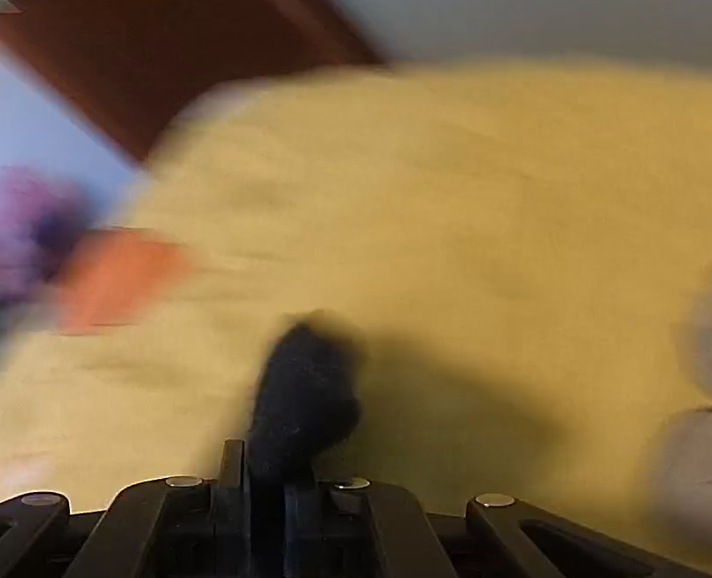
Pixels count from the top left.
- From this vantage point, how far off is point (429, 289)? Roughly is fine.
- I'd say 220 mm.
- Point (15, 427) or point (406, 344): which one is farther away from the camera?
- Point (15, 427) sits farther back.
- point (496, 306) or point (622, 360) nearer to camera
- It's point (622, 360).
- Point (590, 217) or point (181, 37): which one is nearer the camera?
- Point (590, 217) is nearer.
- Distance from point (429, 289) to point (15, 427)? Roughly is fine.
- ~322 mm
